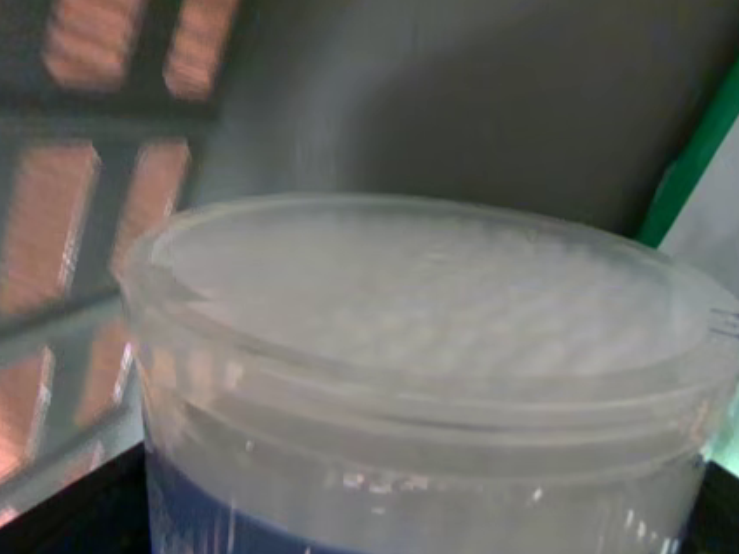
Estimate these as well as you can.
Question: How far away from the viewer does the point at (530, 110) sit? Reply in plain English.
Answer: In this image, the depth of the point at (530, 110) is roughly 107 millimetres.

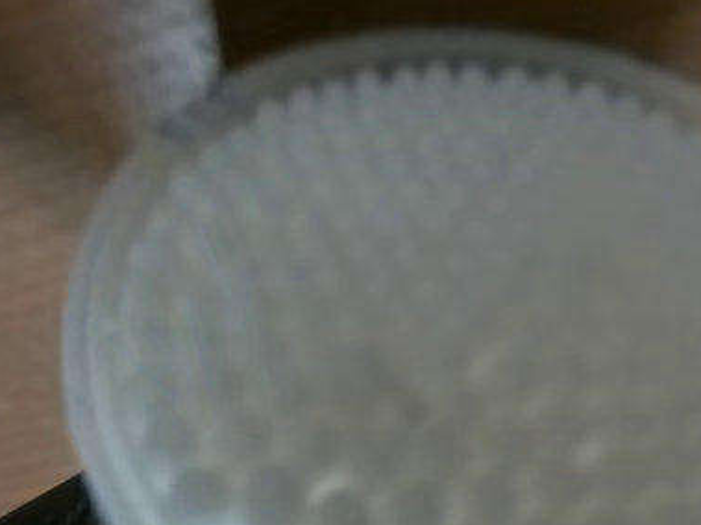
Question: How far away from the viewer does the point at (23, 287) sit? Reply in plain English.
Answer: In this image, the depth of the point at (23, 287) is roughly 116 millimetres.

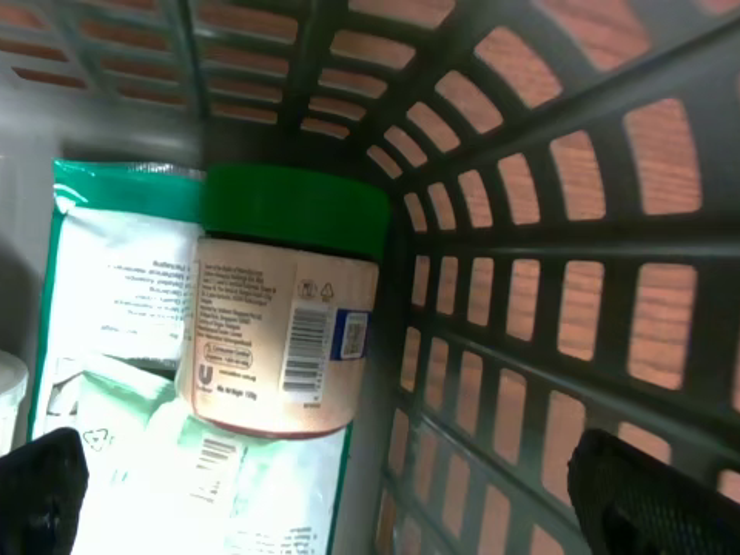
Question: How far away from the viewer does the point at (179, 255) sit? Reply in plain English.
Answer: In this image, the depth of the point at (179, 255) is roughly 198 millimetres.

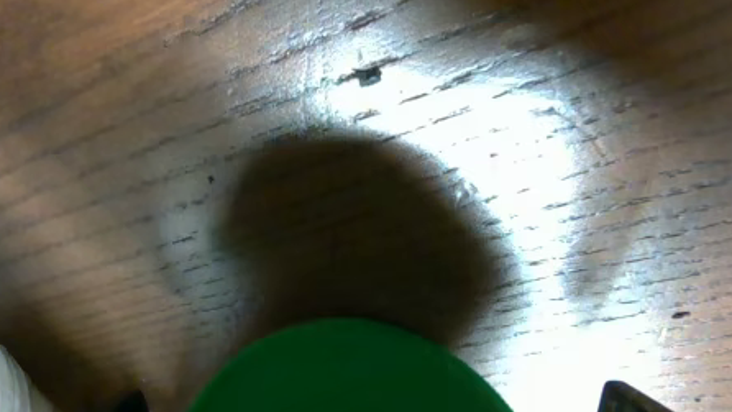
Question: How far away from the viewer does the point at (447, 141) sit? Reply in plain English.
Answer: In this image, the depth of the point at (447, 141) is roughly 77 millimetres.

